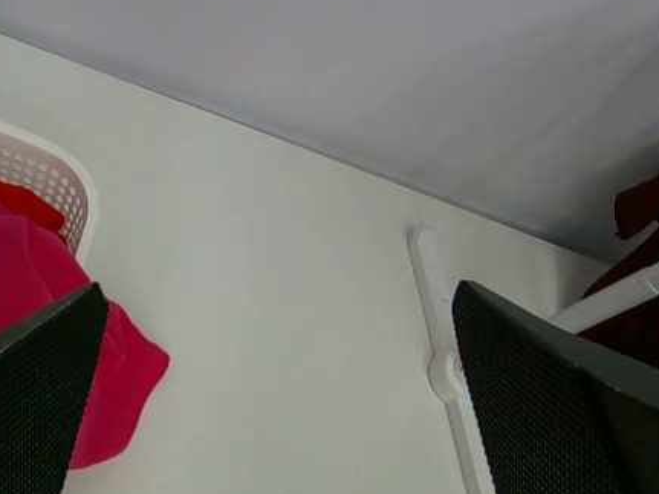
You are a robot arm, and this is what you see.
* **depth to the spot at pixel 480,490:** 0.621 meters
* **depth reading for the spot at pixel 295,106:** 0.724 meters
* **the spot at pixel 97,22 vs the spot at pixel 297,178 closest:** the spot at pixel 97,22
